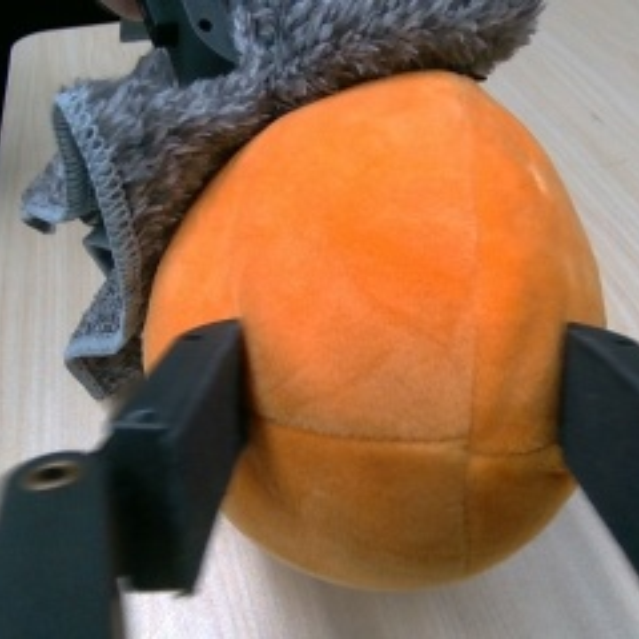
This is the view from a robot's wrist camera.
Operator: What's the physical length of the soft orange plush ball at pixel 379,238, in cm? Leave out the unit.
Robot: 9.1
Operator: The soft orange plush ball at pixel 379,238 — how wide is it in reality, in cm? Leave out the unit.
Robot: 6.3
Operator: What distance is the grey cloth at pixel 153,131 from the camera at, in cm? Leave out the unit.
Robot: 12.0
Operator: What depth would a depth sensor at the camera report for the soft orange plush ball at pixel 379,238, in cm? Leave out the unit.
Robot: 8.5
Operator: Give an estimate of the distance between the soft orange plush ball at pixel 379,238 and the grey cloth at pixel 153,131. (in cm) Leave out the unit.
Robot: 6.3
